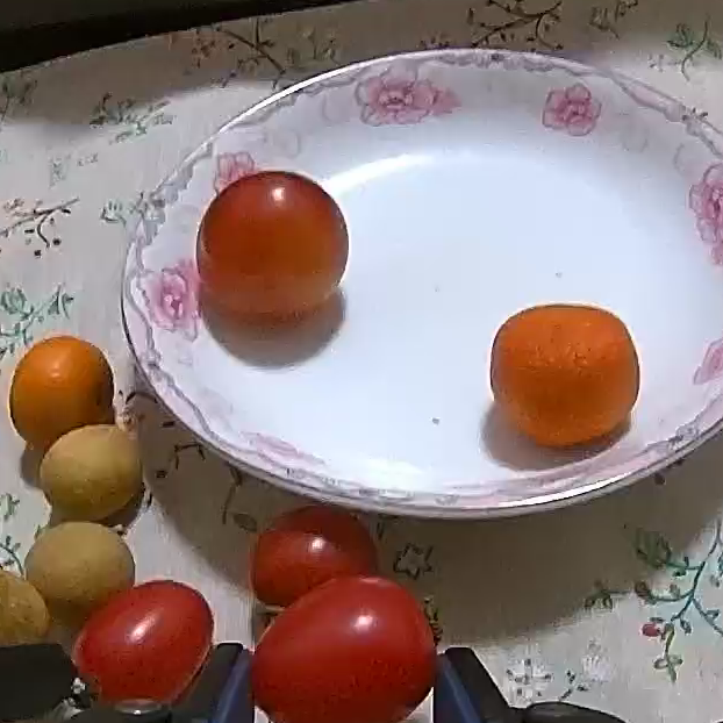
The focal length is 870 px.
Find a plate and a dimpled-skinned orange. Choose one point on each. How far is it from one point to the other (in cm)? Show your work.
Plate: at (495, 186), depth ≈ 26.6 cm
Dimpled-skinned orange: at (566, 370), depth ≈ 19.1 cm
Difference in the image plane ≈ 6.8 cm
Depth difference = 26.6 − 19.1 = 7.5 cm
Distance = √(difference in the image plane² + depth difference²) = √(6.8² + 7.5²) = 10.1 cm
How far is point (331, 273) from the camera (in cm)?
23.0
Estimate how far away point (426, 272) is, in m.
0.251
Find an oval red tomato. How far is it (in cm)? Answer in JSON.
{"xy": [346, 658], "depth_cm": 13.5}
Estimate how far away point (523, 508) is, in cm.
17.2
